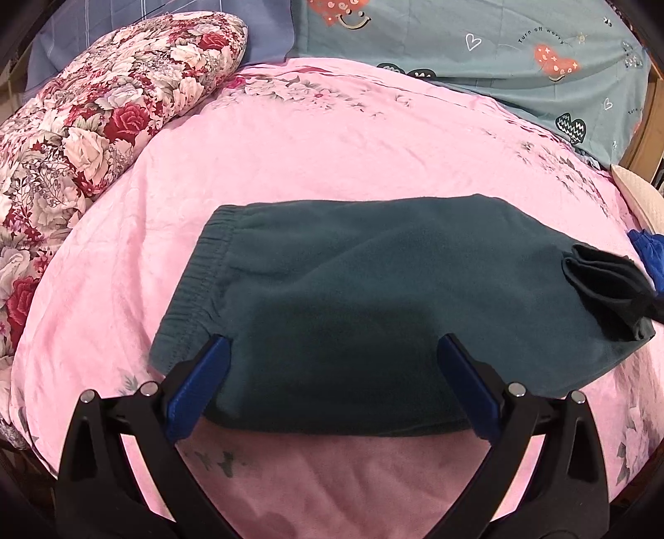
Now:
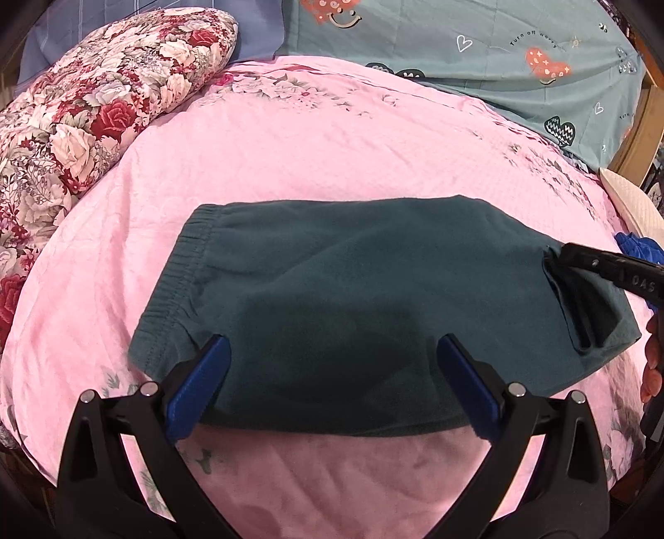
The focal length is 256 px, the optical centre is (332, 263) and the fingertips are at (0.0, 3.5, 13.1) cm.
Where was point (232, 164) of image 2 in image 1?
[247, 167]
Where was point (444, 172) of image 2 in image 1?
[459, 173]
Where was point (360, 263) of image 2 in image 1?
[383, 263]
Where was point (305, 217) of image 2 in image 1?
[327, 217]
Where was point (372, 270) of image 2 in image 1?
[396, 271]
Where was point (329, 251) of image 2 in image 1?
[352, 251]
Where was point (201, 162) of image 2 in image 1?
[216, 165]
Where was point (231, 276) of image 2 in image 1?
[253, 277]
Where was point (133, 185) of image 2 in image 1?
[148, 187]
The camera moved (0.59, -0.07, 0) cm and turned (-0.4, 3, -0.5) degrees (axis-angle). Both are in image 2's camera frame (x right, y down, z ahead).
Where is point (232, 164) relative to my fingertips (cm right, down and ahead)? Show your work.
Match in image 1: (247, 167)
Lens distortion: too large to triangulate
Depth by eye: about 22.6 cm
Right of the camera: about -9.9 cm
Down from the camera: about -9.7 cm
From the fingertips = (right, down, depth) - fingertips = (-9.9, -9.7, 22.6) - (0.0, 3.5, 13.1) = (-9.9, -13.2, 9.5) cm
Between the fingers? no
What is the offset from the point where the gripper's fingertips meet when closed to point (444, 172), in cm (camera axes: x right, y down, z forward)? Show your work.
Match in image 1: (459, 173)
Lens distortion: too large to triangulate
Depth by eye: about 26.7 cm
Right of the camera: about 13.2 cm
Down from the camera: about -10.7 cm
From the fingertips = (right, down, depth) - fingertips = (13.2, -10.7, 26.7) - (0.0, 3.5, 13.1) = (13.2, -14.2, 13.6) cm
Between the fingers? no
